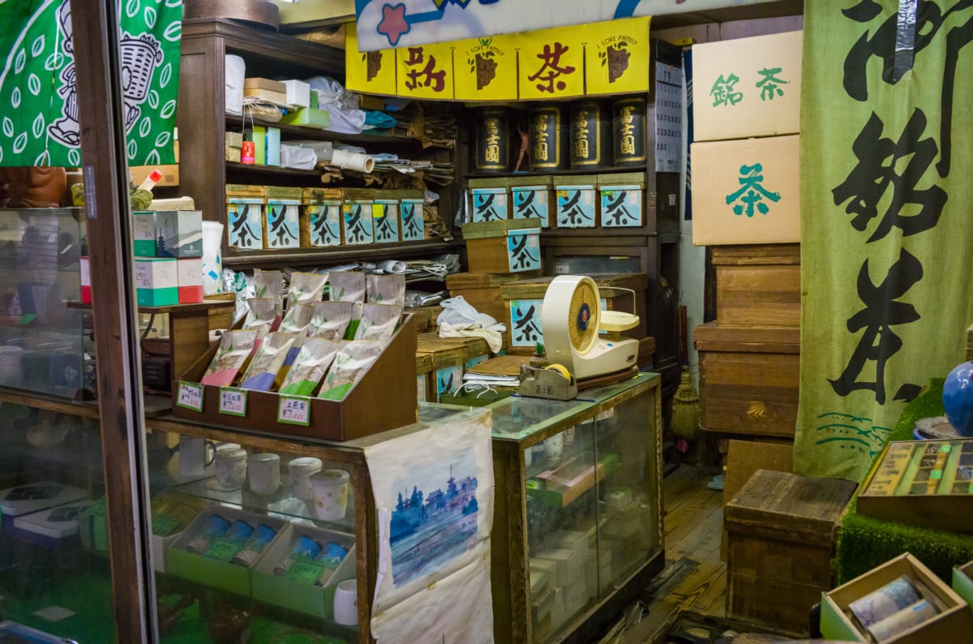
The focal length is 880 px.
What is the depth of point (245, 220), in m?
4.94
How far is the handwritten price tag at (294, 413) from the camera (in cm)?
237.3
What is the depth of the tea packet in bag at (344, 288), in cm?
273.4
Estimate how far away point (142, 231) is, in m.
2.59
